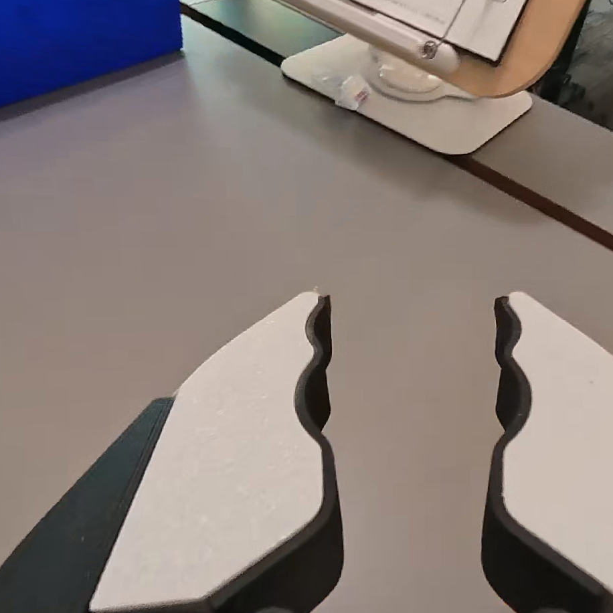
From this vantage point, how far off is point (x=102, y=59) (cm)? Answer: Roughly 54.1 cm
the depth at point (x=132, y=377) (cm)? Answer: Roughly 32.2 cm
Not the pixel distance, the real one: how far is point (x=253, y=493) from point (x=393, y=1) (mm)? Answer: Roughly 412 mm
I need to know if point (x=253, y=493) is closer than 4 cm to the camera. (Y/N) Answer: N
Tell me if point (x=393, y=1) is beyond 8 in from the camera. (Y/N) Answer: Y
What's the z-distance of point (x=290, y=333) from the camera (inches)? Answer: Roughly 4.4 in
